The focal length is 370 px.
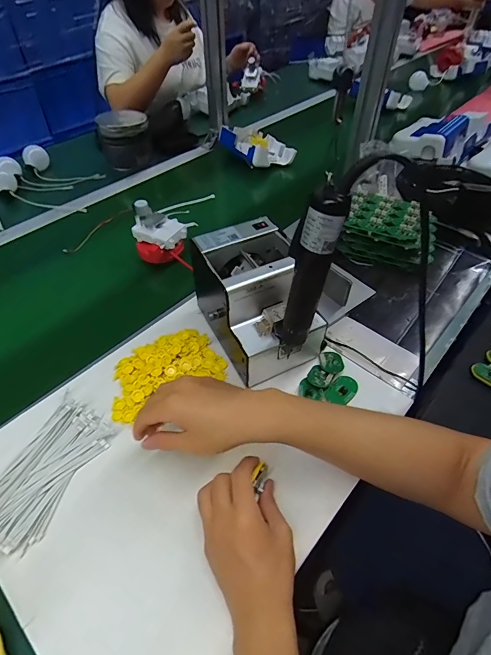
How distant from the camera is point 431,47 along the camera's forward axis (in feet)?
5.748

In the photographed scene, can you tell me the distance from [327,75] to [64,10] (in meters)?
1.171

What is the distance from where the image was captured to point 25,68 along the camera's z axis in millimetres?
1583

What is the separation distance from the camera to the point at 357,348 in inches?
22.35

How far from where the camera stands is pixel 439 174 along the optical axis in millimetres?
825

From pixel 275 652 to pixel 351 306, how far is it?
463 mm

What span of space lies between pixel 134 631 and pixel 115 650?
0.020m

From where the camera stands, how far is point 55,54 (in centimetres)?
167.1

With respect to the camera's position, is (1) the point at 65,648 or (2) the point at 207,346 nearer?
(1) the point at 65,648

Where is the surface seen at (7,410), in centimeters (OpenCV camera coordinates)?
(-56.0, 19.5, 86.6)

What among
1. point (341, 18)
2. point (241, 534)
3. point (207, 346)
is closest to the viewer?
point (241, 534)

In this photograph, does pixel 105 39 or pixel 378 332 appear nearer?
pixel 378 332

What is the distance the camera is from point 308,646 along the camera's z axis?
2.049 ft

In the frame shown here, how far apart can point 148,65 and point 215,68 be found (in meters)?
0.242

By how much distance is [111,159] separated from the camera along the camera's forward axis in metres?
0.955

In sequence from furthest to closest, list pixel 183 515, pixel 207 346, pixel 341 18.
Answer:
pixel 341 18, pixel 207 346, pixel 183 515

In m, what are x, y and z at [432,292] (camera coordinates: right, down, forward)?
(0.327, -0.062, 0.645)

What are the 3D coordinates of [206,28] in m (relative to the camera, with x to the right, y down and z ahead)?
(-0.090, -0.693, 0.855)

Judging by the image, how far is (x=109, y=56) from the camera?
109.3cm

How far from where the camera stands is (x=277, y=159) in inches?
37.38

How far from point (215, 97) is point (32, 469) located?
93.9 centimetres

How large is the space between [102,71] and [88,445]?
1168mm

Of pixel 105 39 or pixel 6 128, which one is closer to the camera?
pixel 105 39
